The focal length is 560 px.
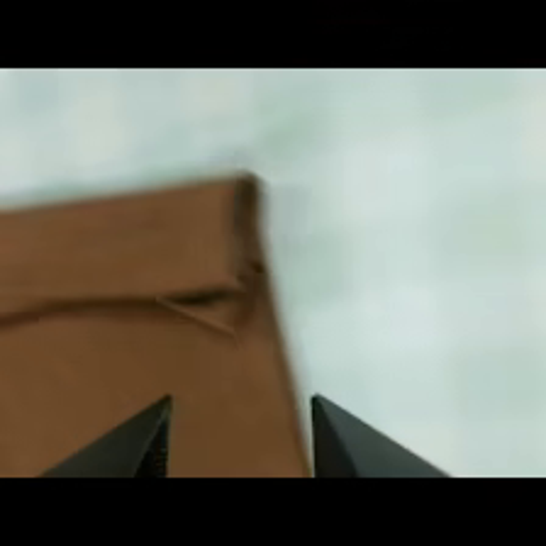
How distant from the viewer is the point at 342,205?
0.29m

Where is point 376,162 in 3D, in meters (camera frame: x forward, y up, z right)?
(0.280, 0.071, 0.070)

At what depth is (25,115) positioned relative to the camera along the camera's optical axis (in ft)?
1.18

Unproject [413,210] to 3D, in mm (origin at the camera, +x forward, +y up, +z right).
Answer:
(279, 46, 88)

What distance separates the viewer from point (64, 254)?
14.28 inches

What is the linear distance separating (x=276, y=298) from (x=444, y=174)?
0.362 feet

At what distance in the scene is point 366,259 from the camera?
295 millimetres

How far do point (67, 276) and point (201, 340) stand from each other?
9.8cm

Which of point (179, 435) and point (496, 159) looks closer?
point (496, 159)

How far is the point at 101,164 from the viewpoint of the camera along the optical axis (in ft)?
1.13

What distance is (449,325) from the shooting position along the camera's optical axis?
11.26 inches

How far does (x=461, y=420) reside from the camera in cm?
29.6

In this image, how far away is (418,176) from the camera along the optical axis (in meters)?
0.28

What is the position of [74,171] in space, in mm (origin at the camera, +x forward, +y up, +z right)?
(354, 83, -103)

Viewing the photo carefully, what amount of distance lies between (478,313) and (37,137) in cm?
28.4

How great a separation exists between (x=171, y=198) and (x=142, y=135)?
41mm

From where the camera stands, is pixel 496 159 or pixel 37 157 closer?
pixel 496 159

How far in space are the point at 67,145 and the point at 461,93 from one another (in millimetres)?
230

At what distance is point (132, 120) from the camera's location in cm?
32.9

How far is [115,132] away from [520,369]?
0.26 m
